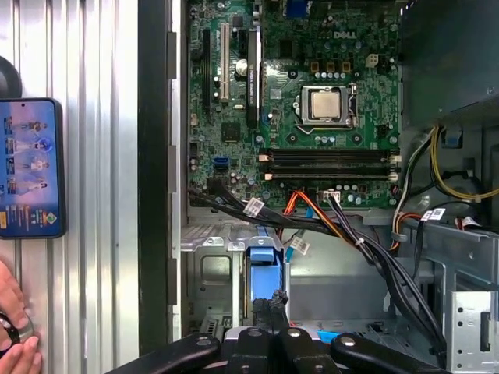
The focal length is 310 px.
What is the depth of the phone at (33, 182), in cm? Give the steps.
Actual size ≈ 16.5 cm
Endpoints: (33, 98), (33, 238)
Size in the image = 238 - 98 = 140 px
Depth = focal length · actual size / size in the image = 310 · 16.5 / 140 = 36.5 cm
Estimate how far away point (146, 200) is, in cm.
20.0
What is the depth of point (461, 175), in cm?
36.9
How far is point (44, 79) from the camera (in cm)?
37.3
